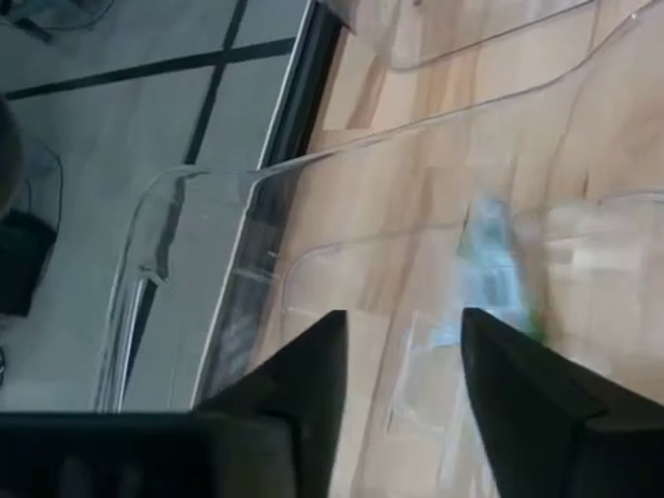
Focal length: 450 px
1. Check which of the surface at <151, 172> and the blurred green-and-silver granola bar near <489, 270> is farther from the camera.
surface at <151, 172>
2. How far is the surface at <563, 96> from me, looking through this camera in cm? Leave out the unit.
23.0
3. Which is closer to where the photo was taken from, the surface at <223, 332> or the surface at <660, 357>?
surface at <660, 357>
